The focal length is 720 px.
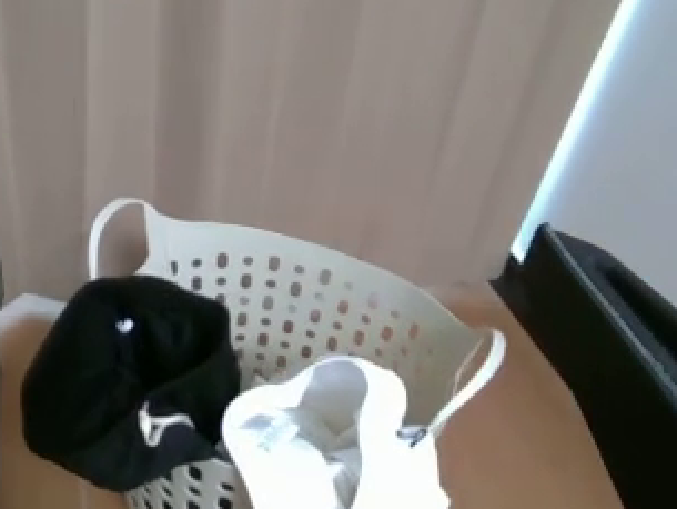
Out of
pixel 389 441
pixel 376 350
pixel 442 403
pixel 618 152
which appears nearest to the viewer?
pixel 389 441

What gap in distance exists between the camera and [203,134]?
106.8 centimetres

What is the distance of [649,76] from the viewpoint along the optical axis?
3.817 feet

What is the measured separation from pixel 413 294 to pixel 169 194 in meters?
0.443

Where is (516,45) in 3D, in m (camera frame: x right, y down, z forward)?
(0.263, -0.317, 1.180)

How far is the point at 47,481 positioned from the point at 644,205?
0.966 m

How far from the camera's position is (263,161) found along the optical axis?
1147 millimetres

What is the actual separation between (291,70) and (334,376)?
0.532 meters

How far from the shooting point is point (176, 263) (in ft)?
3.070

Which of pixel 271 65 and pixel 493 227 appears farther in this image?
pixel 493 227

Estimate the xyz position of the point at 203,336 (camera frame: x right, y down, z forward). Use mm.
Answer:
(-140, 85, 737)

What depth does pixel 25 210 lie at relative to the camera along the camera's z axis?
1.083m

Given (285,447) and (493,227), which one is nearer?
(285,447)

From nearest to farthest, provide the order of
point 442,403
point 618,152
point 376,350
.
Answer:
1. point 442,403
2. point 376,350
3. point 618,152

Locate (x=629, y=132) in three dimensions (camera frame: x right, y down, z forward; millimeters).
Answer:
(434, -185, 1204)

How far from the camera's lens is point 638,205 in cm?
119.0

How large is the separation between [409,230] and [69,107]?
646 mm

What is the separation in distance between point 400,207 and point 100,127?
54.7 centimetres

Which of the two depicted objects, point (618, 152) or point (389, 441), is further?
point (618, 152)

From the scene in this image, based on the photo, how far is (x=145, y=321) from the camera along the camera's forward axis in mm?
762

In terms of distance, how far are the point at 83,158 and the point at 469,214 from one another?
2.300 feet

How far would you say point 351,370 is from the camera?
2.274ft

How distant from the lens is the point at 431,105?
47.01 inches
